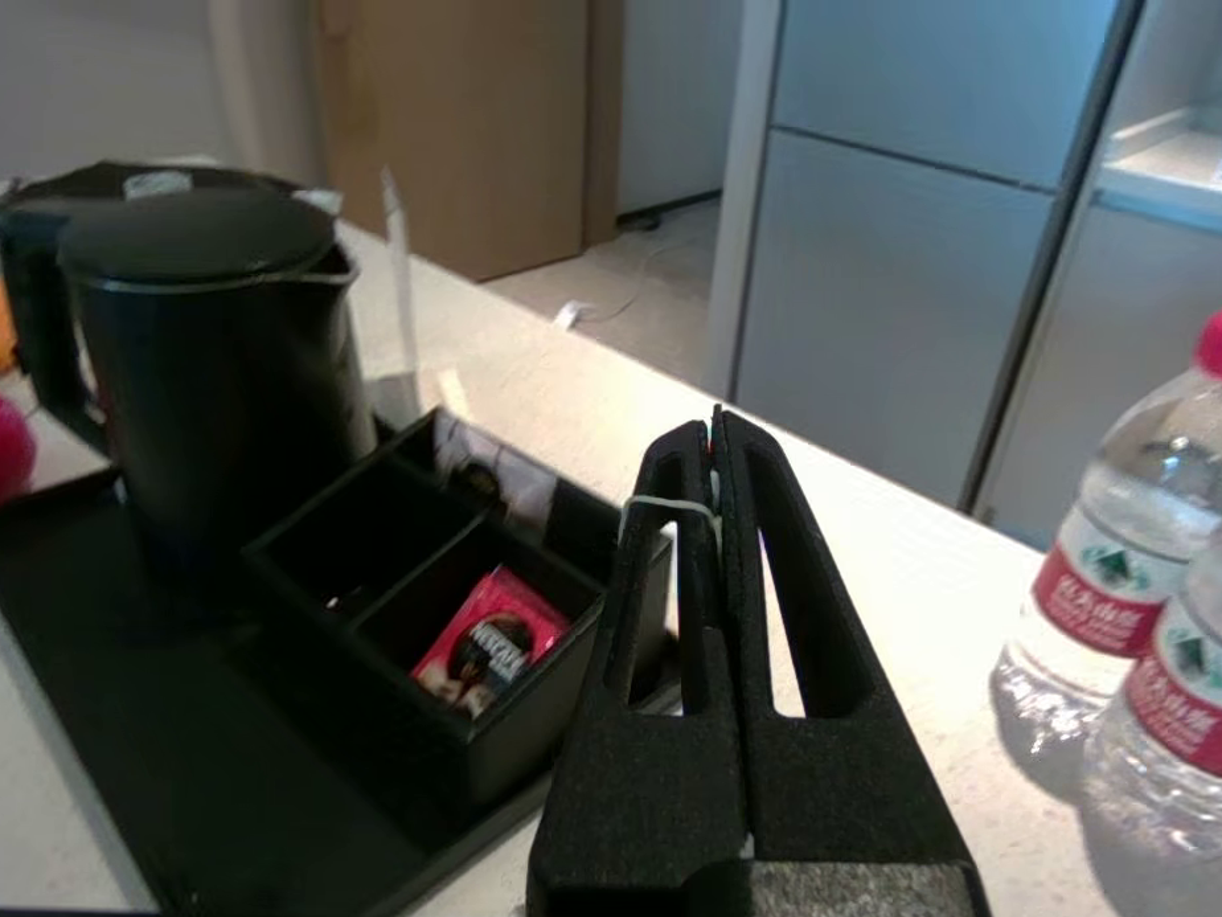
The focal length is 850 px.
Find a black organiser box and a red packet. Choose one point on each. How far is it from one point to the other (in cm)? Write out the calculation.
Black organiser box: pixel (365, 567), depth ≈ 45.3 cm
Red packet: pixel (507, 626), depth ≈ 37.9 cm
Difference across the image ≈ 8.9 cm
Depth difference = 45.3 - 37.9 = 7.4 cm
Total distance = sqrt(difference across the image^2 + depth difference^2) = sqrt(8.9^2 + 7.4^2) = 11.6 cm
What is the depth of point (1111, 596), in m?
0.36
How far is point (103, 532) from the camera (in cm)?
50.5
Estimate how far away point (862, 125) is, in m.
1.53
